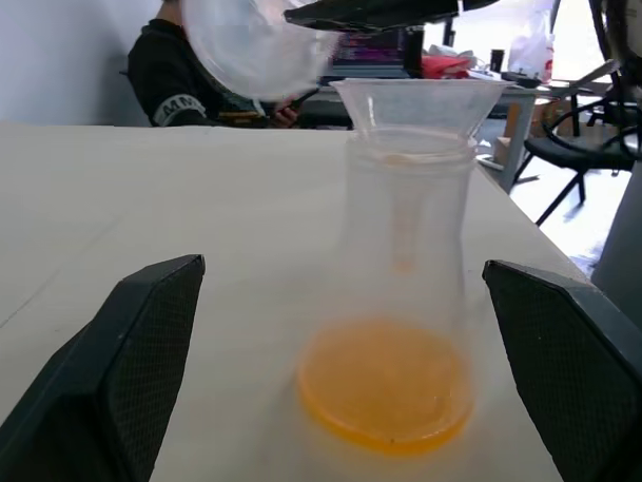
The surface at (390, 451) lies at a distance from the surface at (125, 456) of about 0.137m.
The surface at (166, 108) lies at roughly 0.861m from the camera.
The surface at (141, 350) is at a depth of 0.065m.
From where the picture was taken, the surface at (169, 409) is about 0.075m away.
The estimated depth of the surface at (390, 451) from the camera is 0.171m.
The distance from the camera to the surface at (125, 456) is 0.061m.
